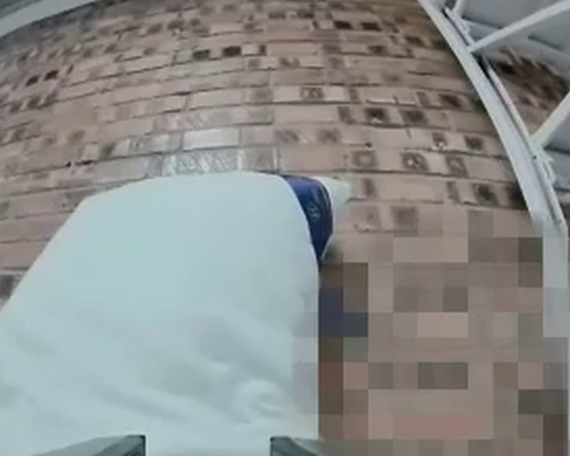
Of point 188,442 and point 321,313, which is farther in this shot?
point 321,313

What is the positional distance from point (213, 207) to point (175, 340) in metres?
0.14

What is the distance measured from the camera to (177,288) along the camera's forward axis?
0.23 metres

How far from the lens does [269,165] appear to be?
0.57 metres

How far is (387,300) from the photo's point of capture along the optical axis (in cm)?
46.3

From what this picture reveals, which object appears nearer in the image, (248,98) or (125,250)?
(125,250)

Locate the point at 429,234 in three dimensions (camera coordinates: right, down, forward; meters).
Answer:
(0.238, 0.006, 0.520)

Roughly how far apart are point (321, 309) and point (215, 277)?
25.1cm

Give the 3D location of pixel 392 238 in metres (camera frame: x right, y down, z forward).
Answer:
(0.172, 0.014, 0.513)

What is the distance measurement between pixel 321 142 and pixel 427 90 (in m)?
0.31

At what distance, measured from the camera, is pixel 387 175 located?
1.882 ft

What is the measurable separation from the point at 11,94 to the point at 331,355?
3.674 feet

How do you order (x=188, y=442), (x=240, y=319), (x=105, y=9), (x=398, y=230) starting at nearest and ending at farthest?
(x=188, y=442) → (x=240, y=319) → (x=398, y=230) → (x=105, y=9)

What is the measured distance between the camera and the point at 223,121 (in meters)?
0.63

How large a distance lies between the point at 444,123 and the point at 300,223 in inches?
19.72

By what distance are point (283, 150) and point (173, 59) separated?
0.42 metres

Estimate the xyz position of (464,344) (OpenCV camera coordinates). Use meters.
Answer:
(0.275, 0.161, 0.437)

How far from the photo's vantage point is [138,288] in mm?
221

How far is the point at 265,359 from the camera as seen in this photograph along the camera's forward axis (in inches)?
8.26

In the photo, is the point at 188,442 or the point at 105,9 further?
the point at 105,9

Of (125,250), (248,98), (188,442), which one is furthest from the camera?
(248,98)

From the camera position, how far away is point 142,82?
698 mm

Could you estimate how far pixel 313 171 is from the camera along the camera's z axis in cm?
56.9
